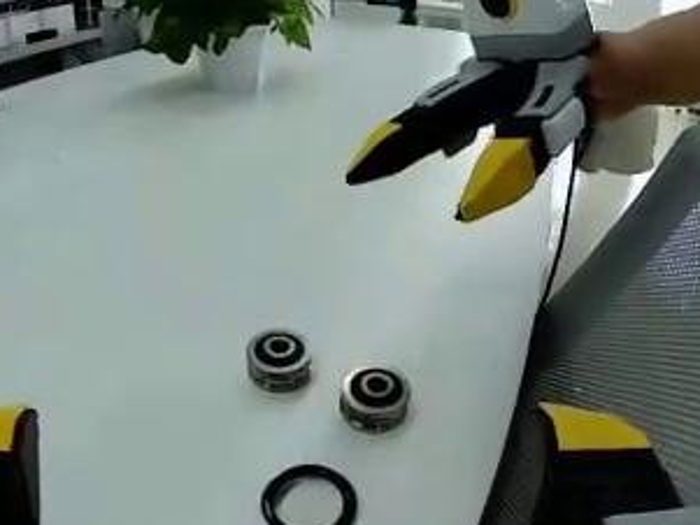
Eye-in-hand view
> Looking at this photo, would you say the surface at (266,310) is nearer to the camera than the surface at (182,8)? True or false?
true
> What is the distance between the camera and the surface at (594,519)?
The camera's distance to the surface at (594,519) comes out to 7.0 cm.
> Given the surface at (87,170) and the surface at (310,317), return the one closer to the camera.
Comparing how far the surface at (87,170) and the surface at (310,317) are from the camera, the nearer is the surface at (310,317).
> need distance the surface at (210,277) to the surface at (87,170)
Straight-line distance, the surface at (210,277) to the surface at (87,170): 31.0 cm.
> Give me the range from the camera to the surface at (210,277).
From the lens, the surface at (210,277) is about 40.1 cm away.
